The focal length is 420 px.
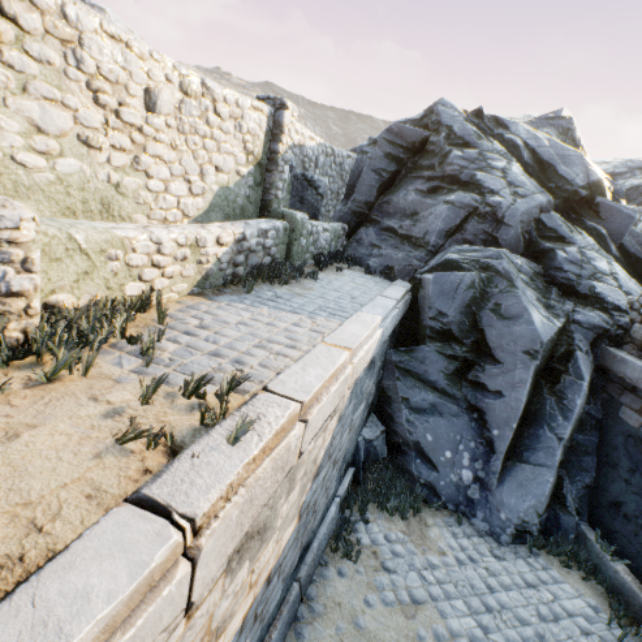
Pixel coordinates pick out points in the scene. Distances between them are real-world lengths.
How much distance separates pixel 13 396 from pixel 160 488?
4.93 feet

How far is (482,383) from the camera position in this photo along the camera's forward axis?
787cm

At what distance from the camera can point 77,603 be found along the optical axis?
1.58 m

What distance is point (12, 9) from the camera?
3.68 metres

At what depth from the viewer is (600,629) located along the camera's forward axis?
18.9ft

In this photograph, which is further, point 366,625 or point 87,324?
point 366,625

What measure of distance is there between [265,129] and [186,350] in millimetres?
5587

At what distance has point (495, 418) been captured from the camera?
7.60 metres

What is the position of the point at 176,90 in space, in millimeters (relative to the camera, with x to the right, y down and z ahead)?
(-1940, -3113, 5700)

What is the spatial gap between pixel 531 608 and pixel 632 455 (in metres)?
3.11

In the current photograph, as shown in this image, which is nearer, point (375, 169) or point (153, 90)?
point (153, 90)

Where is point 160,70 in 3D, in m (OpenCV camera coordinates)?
(-2.02, -3.17, 5.37)

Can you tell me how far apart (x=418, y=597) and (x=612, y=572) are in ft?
10.9

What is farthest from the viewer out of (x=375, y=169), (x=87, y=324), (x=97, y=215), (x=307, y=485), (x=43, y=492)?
(x=375, y=169)

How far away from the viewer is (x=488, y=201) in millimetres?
8944

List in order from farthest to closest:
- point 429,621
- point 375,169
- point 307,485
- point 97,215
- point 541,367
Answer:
point 375,169 → point 541,367 → point 429,621 → point 97,215 → point 307,485

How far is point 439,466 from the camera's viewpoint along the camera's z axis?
7.69 metres

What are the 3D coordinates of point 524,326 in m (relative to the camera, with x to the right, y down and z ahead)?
(3.77, 0.09, 7.58)

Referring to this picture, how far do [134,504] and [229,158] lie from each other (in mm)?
6432

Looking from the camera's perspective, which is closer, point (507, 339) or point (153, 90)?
point (153, 90)

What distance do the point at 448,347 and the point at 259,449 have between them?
20.4 ft

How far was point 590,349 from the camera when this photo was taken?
26.0 feet

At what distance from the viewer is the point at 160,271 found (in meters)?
5.11
